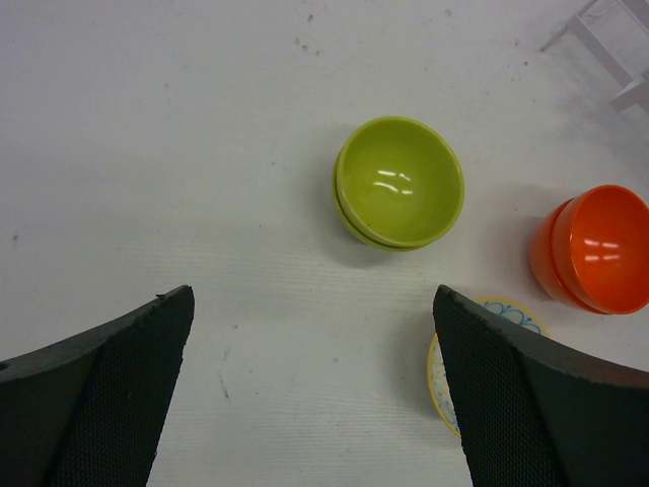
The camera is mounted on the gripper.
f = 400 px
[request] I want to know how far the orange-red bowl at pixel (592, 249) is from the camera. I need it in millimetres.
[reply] Roughly 382 millimetres.
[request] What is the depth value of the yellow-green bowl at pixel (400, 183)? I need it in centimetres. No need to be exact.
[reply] 37 centimetres.
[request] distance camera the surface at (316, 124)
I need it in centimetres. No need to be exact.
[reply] The depth is 39 centimetres.
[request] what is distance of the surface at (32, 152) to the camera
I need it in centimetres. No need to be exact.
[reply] I'd say 33 centimetres.
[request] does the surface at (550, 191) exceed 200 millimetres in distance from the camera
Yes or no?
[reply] yes
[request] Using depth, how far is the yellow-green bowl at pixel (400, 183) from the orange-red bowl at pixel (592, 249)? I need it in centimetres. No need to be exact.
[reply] It's about 20 centimetres.
